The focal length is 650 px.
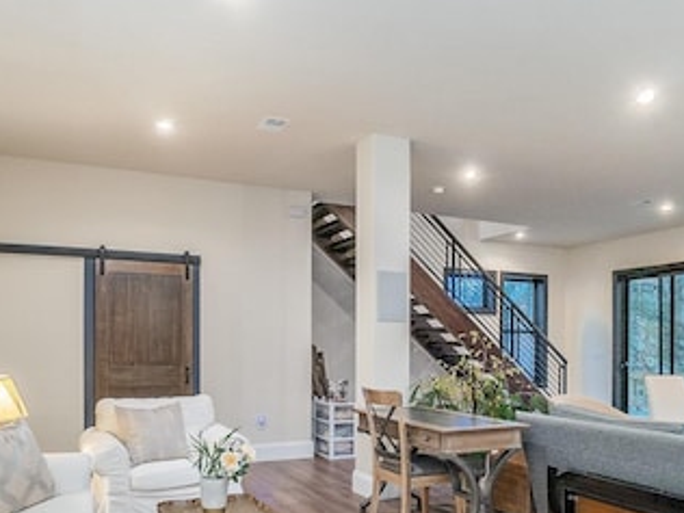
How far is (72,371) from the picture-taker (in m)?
5.87

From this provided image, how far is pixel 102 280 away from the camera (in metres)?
6.06

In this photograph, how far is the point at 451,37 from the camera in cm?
345

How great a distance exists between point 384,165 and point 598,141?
1669mm

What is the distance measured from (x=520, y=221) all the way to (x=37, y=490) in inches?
260

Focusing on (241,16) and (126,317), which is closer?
(241,16)

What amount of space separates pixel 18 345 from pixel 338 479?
298 cm

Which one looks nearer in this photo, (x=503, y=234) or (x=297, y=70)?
(x=297, y=70)

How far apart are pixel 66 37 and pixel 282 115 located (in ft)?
4.75

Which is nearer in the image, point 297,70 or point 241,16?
point 241,16

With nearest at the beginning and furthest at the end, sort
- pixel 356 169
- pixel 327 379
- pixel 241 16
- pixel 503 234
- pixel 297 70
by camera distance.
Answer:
pixel 241 16
pixel 297 70
pixel 356 169
pixel 327 379
pixel 503 234

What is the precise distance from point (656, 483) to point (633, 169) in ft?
11.8

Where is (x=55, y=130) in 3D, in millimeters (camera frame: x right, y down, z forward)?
(-2099, -894, 5152)

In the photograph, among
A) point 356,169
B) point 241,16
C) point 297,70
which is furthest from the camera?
point 356,169

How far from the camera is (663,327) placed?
27.9 feet

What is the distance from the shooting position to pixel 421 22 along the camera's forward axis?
3.31m

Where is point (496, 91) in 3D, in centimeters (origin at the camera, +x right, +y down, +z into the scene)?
(98, -101, 415)

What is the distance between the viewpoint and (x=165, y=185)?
21.1 feet

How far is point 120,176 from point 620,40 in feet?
14.8

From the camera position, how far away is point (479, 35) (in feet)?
11.2

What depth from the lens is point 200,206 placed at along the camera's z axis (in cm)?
652

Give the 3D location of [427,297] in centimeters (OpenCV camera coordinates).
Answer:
(98, 48, 728)

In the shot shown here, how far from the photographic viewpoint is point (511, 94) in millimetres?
4168
